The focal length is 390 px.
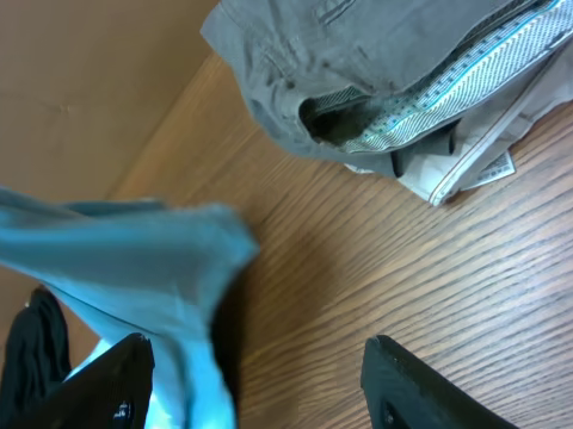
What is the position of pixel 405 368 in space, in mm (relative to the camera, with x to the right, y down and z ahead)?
(22, 29, 74)

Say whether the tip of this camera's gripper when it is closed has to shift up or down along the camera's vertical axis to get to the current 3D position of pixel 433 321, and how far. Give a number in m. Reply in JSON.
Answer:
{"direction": "down", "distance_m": 0.044}

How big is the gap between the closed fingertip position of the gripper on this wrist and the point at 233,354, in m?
0.347

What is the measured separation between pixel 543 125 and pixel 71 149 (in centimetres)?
56.1

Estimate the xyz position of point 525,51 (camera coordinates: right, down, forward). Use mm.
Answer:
(125, -86, 212)

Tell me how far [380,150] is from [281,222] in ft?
0.593

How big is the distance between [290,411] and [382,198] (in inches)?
8.41

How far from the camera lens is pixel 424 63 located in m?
0.233

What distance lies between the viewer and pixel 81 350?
65.9 centimetres

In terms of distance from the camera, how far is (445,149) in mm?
254

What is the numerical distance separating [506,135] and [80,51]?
0.448 m

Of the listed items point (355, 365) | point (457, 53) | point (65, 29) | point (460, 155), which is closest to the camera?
point (457, 53)

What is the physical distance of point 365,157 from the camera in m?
0.263

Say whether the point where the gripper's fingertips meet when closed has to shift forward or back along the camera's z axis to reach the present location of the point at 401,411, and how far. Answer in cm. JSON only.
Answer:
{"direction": "back", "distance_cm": 2.0}

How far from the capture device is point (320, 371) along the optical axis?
0.346 m

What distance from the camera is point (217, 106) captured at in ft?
1.612

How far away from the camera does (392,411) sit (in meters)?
0.081

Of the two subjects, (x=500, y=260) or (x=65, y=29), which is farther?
(x=65, y=29)

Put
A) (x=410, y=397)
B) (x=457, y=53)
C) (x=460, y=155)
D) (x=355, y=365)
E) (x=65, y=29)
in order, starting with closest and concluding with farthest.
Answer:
(x=410, y=397)
(x=457, y=53)
(x=460, y=155)
(x=355, y=365)
(x=65, y=29)

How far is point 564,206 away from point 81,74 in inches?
19.88

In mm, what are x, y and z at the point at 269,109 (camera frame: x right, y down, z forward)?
(-13, -76, 278)

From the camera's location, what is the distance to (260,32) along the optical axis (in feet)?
0.985

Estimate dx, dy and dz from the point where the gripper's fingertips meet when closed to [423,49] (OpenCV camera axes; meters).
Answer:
(0.088, -0.132, 0.140)

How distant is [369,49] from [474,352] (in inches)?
8.42

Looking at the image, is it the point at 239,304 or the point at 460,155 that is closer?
the point at 460,155

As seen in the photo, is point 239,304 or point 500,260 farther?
point 239,304

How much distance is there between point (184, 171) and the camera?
0.522 metres
